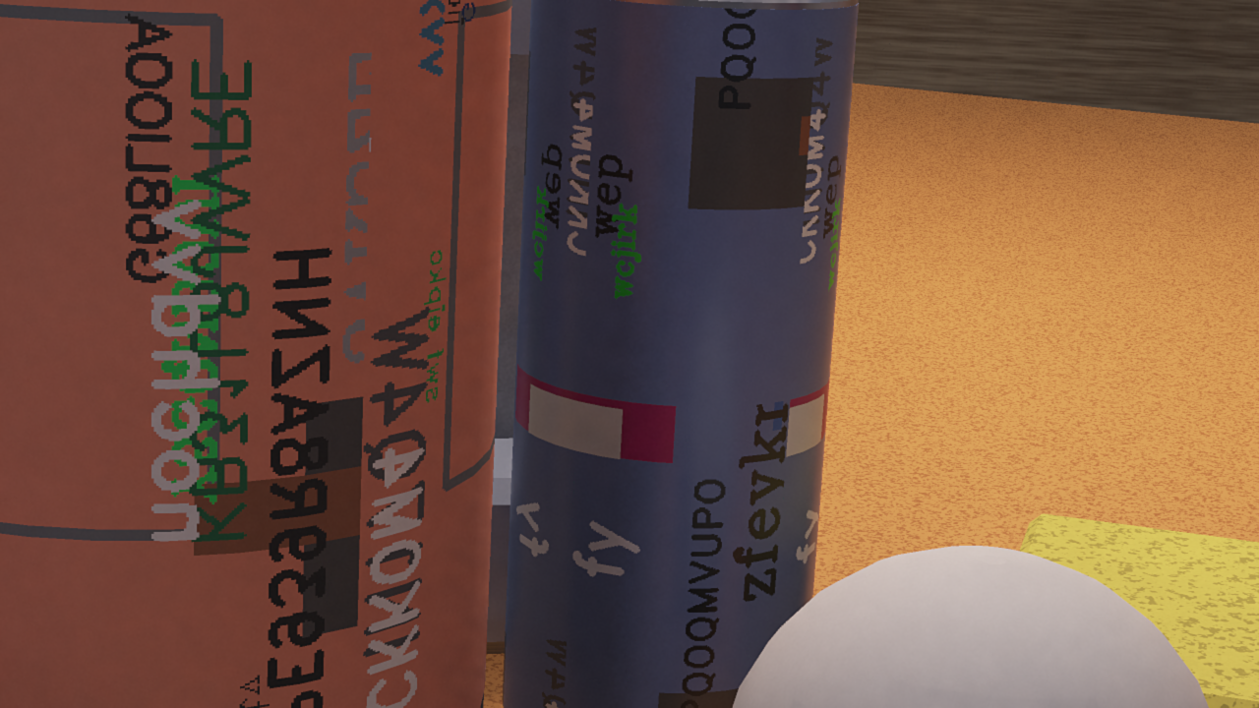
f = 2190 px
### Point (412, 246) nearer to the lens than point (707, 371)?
yes

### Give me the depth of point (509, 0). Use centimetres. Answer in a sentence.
The camera sees point (509, 0) at a depth of 27 centimeters.

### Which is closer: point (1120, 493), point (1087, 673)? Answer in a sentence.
Weighing point (1120, 493) against point (1087, 673) for camera distance, the nearer is point (1087, 673).

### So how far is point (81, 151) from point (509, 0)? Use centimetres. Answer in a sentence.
The distance from point (81, 151) to point (509, 0) is 6 centimeters.

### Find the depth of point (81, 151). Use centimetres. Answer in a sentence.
In this image, the depth of point (81, 151) is roughly 23 centimeters.

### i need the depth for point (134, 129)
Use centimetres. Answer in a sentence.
Measured from the camera, point (134, 129) is 23 centimeters away.

